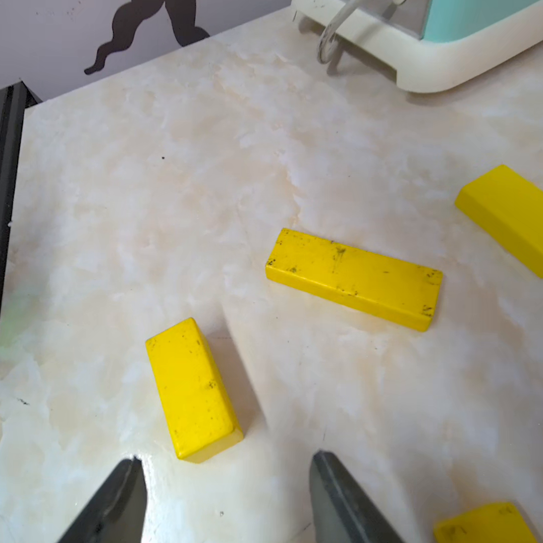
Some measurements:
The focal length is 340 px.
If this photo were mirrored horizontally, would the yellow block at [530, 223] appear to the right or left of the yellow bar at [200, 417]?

Left

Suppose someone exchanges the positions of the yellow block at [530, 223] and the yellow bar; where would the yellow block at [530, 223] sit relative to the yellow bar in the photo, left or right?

Left

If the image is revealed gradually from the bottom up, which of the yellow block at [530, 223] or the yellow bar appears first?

The yellow bar

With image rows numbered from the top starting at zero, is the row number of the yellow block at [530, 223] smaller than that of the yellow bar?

Yes

